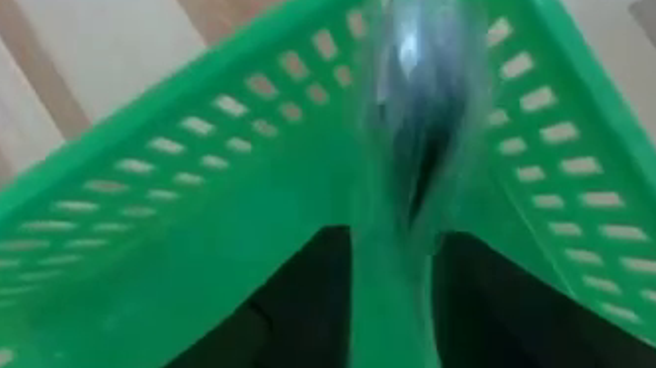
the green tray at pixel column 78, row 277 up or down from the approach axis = down
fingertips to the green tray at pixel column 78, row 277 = 9.1 cm
